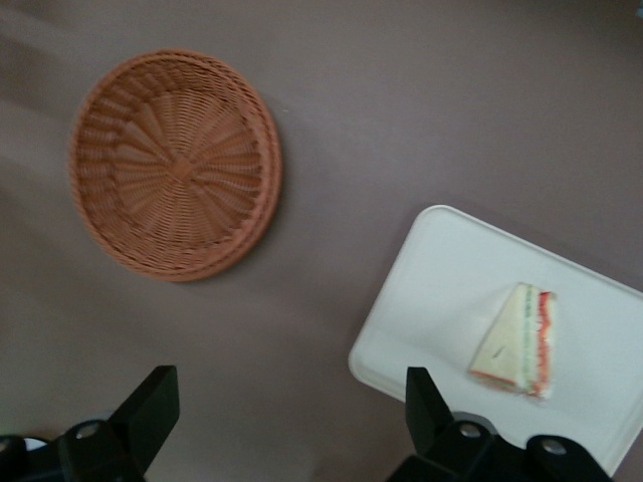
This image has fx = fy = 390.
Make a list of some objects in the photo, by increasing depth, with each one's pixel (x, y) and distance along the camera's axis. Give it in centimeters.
1. wrapped sandwich: [515, 354], 51.4 cm
2. white tray: [454, 270], 51.5 cm
3. brown wicker basket: [175, 160], 54.1 cm

